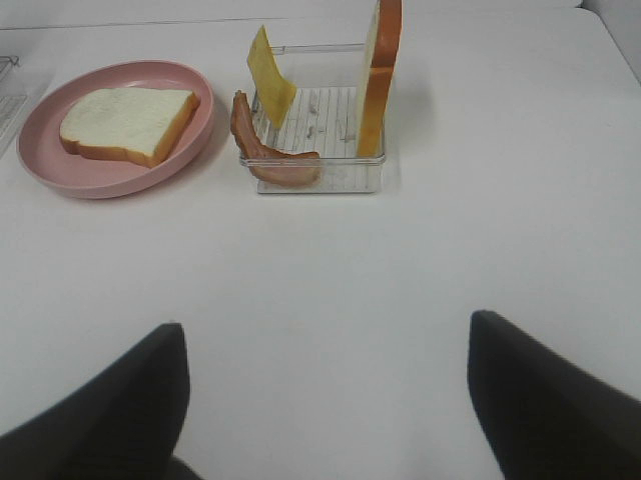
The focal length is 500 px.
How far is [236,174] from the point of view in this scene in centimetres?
50.0

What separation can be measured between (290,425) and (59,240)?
0.275 metres

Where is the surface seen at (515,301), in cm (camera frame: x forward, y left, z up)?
(39.0, -15.1, -6.2)

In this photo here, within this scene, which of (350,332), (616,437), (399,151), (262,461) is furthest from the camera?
(399,151)

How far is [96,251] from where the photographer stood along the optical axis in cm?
44.9

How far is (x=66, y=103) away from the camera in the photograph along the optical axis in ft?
1.866

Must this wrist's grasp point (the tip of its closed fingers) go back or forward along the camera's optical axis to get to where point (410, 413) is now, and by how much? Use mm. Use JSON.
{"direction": "forward", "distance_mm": 220}

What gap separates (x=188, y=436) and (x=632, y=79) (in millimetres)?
570

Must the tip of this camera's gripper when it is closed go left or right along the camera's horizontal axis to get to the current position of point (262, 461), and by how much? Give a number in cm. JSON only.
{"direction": "left", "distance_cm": 3.7}

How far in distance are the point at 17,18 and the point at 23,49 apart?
92 mm

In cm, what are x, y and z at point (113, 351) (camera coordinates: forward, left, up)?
(38.5, 15.8, -9.9)

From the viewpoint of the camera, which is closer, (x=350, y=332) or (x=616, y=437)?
(x=616, y=437)

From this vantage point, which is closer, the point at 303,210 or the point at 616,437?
the point at 616,437

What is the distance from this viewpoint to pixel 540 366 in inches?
3.49

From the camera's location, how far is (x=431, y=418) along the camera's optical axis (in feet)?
1.107

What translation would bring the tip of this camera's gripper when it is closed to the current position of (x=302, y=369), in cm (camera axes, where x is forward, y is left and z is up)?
(24.5, 1.3, -7.6)

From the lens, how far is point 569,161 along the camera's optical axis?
0.483 meters

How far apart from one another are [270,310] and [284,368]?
0.165 feet

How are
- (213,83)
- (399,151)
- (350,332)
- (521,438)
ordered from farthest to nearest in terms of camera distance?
(213,83) > (399,151) > (350,332) > (521,438)

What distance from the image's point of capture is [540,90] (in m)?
0.554

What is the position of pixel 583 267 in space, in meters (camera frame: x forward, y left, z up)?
(0.407, -0.212, -0.037)

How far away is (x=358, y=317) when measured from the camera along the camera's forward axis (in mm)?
389

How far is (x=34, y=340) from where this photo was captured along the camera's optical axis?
1.297 ft

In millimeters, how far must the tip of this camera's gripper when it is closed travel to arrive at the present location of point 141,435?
45

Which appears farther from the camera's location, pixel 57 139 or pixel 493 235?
pixel 57 139

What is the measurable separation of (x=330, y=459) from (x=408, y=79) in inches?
16.53

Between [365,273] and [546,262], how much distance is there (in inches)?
5.81
